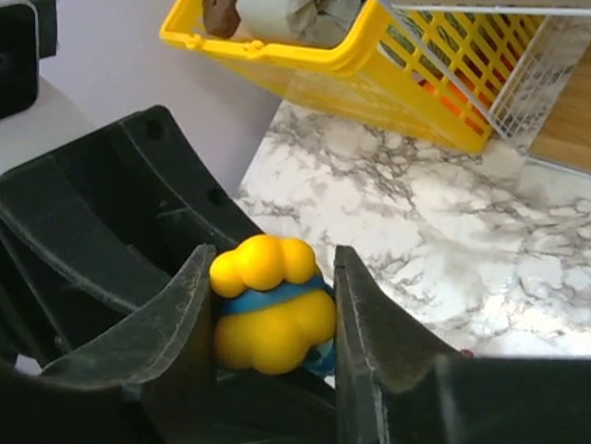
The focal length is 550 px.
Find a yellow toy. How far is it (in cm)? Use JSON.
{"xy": [279, 310], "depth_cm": 11.5}
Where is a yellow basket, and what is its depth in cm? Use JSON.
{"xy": [378, 81], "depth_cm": 46.5}
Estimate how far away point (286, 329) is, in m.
0.11
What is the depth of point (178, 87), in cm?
86.3
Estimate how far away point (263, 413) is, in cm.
14.7
